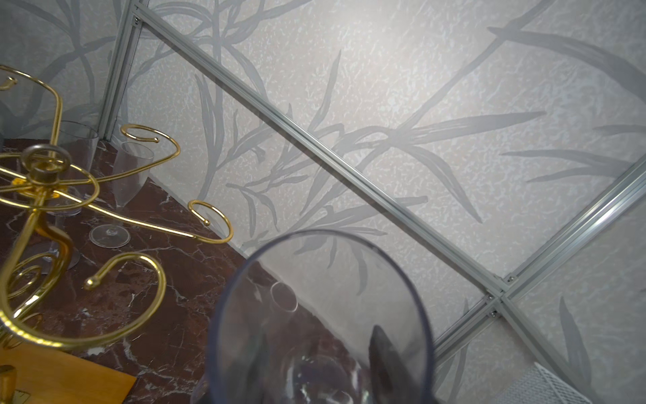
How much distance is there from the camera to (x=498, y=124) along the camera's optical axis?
504mm

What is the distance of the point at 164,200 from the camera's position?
690 millimetres

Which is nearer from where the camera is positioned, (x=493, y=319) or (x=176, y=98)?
(x=493, y=319)

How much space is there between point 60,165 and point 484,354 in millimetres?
760

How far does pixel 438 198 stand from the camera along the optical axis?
0.567m

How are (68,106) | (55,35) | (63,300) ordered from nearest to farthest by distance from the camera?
1. (63,300)
2. (55,35)
3. (68,106)

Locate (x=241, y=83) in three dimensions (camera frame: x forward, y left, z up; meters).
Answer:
(0.616, 0.199, 0.306)

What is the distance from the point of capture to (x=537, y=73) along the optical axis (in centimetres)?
46.8

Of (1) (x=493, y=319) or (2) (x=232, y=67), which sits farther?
(2) (x=232, y=67)

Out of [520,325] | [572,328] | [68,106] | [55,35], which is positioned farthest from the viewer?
[68,106]

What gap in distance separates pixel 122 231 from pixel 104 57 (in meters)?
0.508

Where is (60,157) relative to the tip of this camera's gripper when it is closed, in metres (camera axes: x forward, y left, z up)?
(0.064, 0.176, 0.081)

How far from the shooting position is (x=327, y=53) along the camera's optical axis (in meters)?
0.564

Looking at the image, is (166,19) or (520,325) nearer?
(520,325)

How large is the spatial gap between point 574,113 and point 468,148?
0.192 metres

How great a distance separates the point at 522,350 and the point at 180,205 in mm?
915

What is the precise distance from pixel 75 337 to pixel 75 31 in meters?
0.696

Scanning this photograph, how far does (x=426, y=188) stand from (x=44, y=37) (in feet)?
3.248

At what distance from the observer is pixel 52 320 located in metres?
0.348

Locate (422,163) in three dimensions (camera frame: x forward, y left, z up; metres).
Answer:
(0.561, -0.266, 0.094)

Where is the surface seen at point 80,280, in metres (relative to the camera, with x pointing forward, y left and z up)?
(0.409, 0.421, -0.129)

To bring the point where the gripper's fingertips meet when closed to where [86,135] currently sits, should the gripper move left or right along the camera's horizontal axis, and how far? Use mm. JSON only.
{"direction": "left", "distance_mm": 343}

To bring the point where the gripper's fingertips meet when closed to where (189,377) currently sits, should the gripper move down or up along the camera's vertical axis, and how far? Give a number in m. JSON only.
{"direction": "down", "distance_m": 0.230}

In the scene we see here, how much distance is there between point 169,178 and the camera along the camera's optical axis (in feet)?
2.482

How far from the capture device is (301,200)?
662mm

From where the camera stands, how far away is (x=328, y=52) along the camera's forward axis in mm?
563

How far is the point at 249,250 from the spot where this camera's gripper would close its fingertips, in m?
0.681
